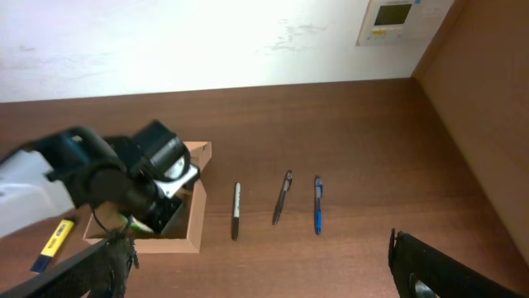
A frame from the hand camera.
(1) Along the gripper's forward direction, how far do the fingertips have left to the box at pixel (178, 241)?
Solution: ~296 mm.
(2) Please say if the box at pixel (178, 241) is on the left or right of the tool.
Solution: Left.
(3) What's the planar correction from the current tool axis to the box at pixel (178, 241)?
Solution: Left 152 mm; down 280 mm.
